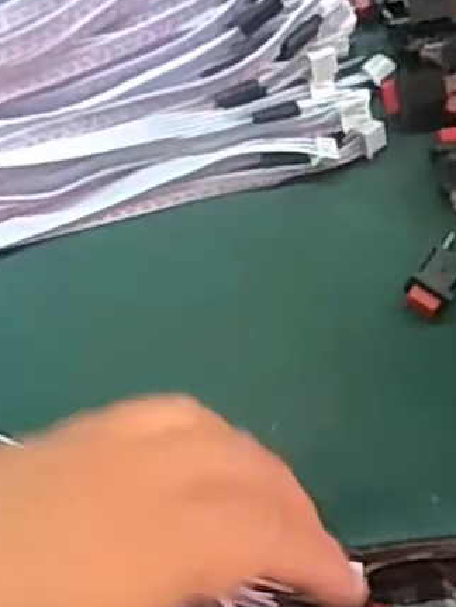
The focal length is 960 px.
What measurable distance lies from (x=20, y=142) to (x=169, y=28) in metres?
0.058

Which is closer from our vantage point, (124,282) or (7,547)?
(7,547)

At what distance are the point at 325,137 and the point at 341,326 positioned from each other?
5.8 cm

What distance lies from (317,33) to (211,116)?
0.040 meters

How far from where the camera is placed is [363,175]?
306 mm

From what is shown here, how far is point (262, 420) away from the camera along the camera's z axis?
11.88 inches

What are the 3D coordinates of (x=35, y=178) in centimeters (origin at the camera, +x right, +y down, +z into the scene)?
(-6.1, -4.0, 30.4)

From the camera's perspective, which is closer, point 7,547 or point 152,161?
point 7,547

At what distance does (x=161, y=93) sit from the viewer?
0.290 m

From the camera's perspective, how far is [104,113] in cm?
29.2

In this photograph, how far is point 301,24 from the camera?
0.920 feet

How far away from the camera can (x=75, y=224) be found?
310 millimetres

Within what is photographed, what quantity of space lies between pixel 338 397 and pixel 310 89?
0.095 m

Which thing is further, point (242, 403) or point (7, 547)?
point (242, 403)

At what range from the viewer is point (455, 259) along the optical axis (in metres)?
0.292

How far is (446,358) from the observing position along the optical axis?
0.981 ft

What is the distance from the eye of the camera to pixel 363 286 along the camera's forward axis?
302 millimetres

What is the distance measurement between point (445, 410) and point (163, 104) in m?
0.127

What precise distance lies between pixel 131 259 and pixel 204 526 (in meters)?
0.111

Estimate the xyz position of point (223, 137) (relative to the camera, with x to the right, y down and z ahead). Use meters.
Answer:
(-0.002, -0.051, 0.294)

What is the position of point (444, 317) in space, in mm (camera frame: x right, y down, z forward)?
(67, 4, 300)
